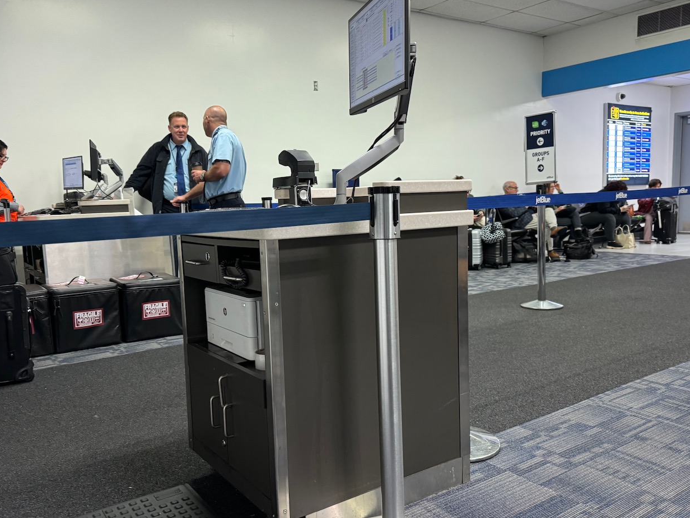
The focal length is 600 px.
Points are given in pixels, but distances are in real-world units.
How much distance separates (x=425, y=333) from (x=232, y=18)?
5.36 m

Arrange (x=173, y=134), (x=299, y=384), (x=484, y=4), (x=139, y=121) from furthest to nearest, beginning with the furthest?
(x=484, y=4) → (x=139, y=121) → (x=173, y=134) → (x=299, y=384)

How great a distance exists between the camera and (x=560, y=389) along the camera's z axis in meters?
2.71

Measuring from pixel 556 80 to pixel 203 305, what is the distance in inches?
334

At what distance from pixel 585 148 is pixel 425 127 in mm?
3804

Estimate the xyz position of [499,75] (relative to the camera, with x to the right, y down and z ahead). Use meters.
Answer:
(2.25, -2.66, 8.68)

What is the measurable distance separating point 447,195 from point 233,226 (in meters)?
0.74

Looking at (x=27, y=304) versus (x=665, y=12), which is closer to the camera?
(x=27, y=304)

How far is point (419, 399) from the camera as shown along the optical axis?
1.71 meters

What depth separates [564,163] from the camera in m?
9.78

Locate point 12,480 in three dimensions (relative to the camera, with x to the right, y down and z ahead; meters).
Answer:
(-1.13, 0.75, 2.02)

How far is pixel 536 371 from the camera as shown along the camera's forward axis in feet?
9.83

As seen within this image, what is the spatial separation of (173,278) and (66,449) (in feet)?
7.02

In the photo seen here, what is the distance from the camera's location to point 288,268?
149cm

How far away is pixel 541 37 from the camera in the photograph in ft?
30.4

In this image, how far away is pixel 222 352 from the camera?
183cm

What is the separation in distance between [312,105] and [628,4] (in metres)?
4.46

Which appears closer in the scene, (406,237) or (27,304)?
(406,237)

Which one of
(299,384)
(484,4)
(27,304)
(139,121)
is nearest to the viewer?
(299,384)

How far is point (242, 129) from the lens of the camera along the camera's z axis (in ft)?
20.4

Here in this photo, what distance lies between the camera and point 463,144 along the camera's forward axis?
827 centimetres

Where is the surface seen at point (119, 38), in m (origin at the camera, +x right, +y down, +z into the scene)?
(-2.07, -2.02, 5.52)

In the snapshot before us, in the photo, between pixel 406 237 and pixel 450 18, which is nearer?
pixel 406 237
